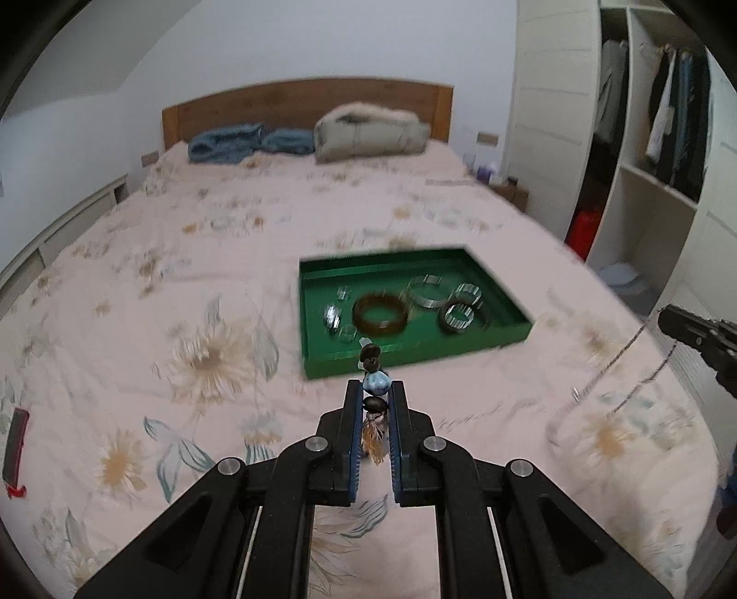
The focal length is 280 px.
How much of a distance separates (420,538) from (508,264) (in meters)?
0.499

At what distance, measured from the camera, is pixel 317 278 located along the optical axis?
45.1 centimetres

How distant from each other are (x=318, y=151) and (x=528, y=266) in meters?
1.059

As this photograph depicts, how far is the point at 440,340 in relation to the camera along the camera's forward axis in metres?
0.312

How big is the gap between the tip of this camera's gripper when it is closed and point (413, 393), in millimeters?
174

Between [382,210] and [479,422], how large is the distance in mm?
583

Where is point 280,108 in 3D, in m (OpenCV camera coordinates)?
(-0.551, -1.193, 1.270)

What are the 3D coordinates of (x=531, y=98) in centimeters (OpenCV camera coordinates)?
(98.5, -135.6, 119.2)

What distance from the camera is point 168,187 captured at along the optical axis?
98.4 cm

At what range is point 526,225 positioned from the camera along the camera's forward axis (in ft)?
2.357

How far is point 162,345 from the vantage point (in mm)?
312

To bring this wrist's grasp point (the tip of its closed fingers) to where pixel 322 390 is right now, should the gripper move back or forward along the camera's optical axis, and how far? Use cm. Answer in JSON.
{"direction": "forward", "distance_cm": 16.0}

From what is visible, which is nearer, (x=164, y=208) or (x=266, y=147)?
(x=164, y=208)

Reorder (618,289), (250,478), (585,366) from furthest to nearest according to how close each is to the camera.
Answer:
(618,289), (585,366), (250,478)

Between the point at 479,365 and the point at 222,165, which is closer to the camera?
the point at 479,365

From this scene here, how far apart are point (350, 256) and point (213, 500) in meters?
0.432

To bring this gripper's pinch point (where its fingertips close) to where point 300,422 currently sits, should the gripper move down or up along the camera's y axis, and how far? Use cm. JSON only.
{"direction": "down", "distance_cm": 7.2}

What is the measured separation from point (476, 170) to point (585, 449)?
177.1 centimetres

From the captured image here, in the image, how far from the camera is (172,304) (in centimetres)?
38.0

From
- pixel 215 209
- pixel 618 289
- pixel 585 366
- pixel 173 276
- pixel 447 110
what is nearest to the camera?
pixel 585 366

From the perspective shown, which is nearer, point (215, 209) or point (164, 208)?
point (215, 209)

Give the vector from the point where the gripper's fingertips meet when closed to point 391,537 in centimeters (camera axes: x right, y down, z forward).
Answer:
(1.4, 14.9, 4.9)

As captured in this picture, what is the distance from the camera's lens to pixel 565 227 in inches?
48.99

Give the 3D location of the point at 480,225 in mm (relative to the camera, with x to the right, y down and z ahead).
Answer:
(274, -228, 675)

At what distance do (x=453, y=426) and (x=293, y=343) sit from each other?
209 mm

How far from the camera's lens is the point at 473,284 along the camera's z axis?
0.454 m

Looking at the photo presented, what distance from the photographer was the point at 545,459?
0.227 metres
